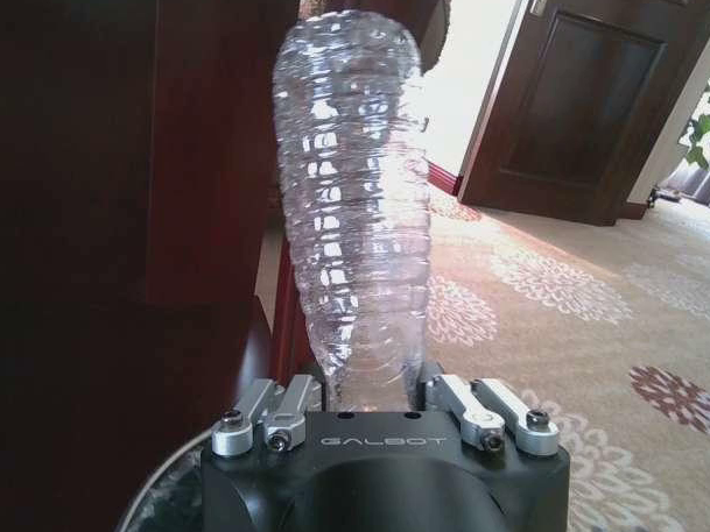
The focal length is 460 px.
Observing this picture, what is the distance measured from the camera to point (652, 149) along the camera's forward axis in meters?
2.18

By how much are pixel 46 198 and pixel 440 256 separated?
3.425ft

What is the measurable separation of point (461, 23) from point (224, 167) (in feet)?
5.85

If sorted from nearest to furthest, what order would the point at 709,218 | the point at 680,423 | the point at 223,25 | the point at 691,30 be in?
the point at 223,25
the point at 680,423
the point at 691,30
the point at 709,218

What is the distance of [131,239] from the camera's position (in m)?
0.67

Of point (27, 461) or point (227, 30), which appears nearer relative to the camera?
point (27, 461)

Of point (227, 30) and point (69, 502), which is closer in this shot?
point (69, 502)

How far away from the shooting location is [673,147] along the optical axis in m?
2.24

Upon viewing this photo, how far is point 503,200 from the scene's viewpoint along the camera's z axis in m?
2.02

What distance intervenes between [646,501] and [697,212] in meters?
3.31

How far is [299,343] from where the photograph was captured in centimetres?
41.2

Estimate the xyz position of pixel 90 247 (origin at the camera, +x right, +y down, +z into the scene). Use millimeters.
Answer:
(-382, -27, 646)

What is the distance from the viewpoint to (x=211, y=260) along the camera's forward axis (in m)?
0.73

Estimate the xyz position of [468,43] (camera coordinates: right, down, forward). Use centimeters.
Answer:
(49.4, -97.4, 198.9)

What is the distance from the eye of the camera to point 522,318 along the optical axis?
1147 mm

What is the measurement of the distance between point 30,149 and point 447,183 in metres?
1.75

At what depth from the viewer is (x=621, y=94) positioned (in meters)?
1.90

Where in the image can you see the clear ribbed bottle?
[353,218]
